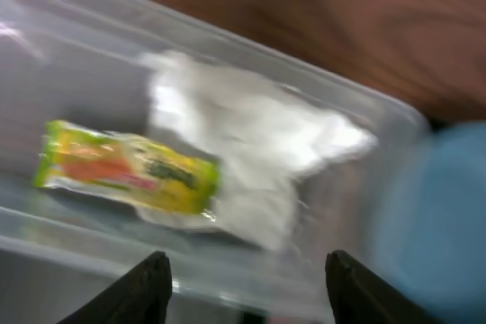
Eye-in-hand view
1. Give me the signed offset of the yellow-green snack wrapper from the camera along each of the axes x right, y down, z forward, in inches.
(-3.7, 0.1, 8.5)
2. how far away is the white tissue from the gripper's fingertips in x, y and z? use inches and camera axes x right, y down, z forward, measuring from the fingertips.
(0.9, -2.1, 5.2)
